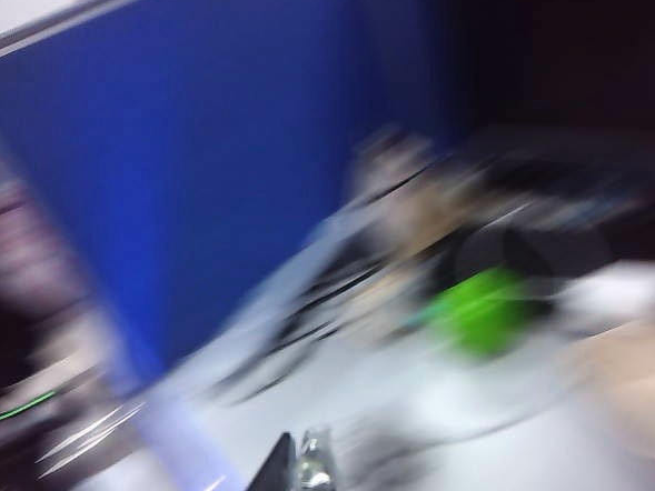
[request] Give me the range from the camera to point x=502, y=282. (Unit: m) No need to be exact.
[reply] 0.56
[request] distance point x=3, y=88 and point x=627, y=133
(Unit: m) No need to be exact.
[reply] 0.60
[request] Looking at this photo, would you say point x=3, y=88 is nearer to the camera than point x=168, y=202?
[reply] Yes.
